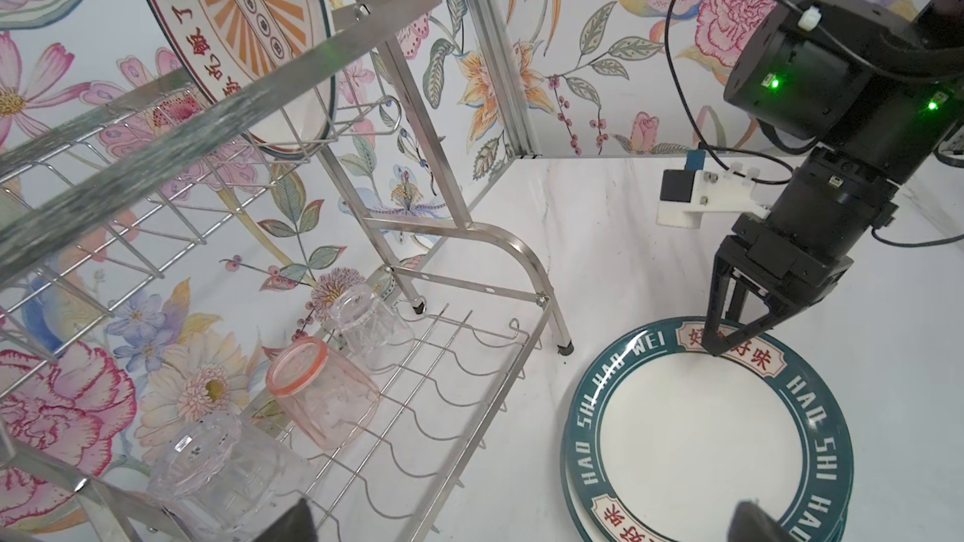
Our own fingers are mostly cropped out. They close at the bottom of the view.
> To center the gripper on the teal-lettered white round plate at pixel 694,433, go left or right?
right
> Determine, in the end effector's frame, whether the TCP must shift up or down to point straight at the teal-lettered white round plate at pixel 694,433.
It's down.
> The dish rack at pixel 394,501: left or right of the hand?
The dish rack at pixel 394,501? left.
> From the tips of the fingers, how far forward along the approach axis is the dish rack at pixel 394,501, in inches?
About 8.3 inches.
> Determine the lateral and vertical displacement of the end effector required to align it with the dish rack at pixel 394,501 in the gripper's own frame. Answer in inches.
Shift 4.7 inches left and 10.1 inches down.
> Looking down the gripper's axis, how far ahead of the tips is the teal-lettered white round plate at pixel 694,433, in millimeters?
199 millimeters more.
